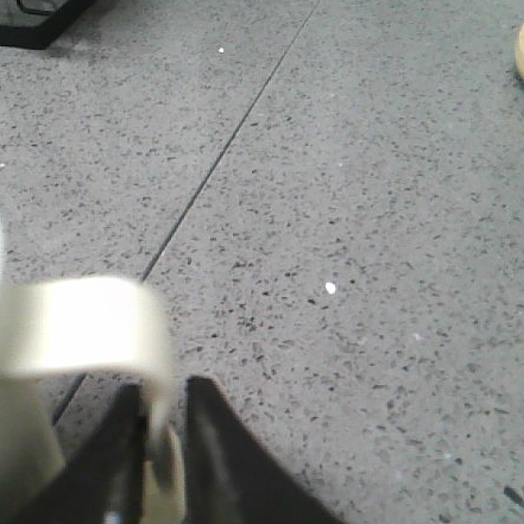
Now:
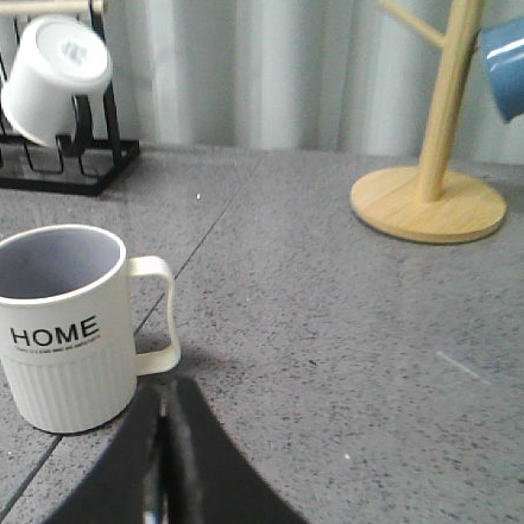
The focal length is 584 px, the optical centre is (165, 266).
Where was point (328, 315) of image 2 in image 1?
[521, 340]
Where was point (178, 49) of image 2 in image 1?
out of view
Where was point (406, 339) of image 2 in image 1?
out of view
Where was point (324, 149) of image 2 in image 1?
out of view
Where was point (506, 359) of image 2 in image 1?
out of view
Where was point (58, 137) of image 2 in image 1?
out of view
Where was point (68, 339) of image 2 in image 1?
out of view
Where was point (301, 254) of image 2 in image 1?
[431, 177]
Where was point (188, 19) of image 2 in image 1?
out of view
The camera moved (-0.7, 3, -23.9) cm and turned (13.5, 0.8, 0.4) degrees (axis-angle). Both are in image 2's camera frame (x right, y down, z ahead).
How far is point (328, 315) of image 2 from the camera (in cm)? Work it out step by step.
Same point in image 1: (521, 340)
Lens distortion: small
Corrected for the turn = (521, 340) rotated by (-13.5, -0.8, -0.4) degrees = (532, 483)
Disparity in x = 532 − 328 = 204 px
Pixels from centre = 532 − 165 = 367 px
Depth = (focal length × move right − pixels from centre × move ahead) / disparity = (584 × (-0.7) − 367 × (-23.9)) / 204 = (-408.8 − (-8771.3)) / 204 = 8362.5 / 204 = 41.0 cm
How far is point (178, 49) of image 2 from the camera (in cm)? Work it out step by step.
Same point in image 1: out of view, so can't triangulate
Depth ≈ 66.5 cm
